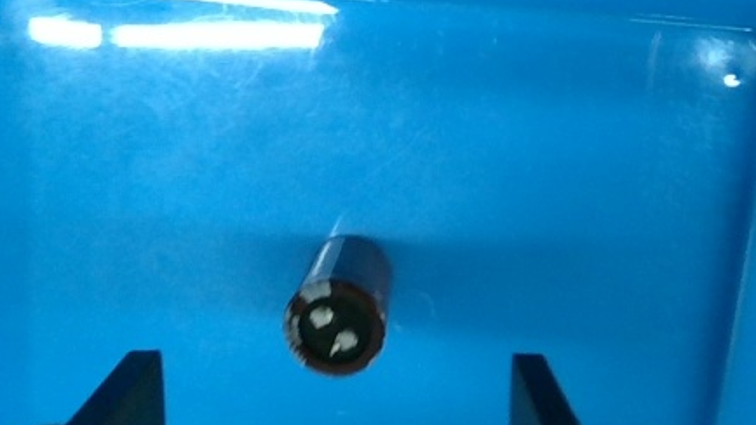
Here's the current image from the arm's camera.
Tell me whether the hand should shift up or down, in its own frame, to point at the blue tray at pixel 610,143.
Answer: up
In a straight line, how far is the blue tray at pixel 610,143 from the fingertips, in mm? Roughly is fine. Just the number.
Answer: 126
